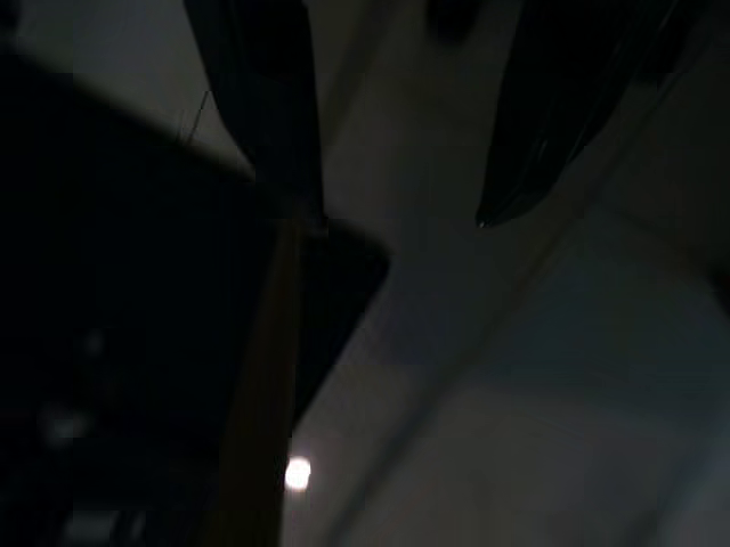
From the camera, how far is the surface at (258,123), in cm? Approximately 7 centimeters.
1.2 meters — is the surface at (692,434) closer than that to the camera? yep
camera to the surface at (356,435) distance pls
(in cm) Its depth is about 93 centimeters.
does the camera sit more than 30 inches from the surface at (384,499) yep
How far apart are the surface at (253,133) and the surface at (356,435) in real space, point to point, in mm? About 920 millimeters.
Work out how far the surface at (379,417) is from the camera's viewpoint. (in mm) Maybe 906 millimeters.
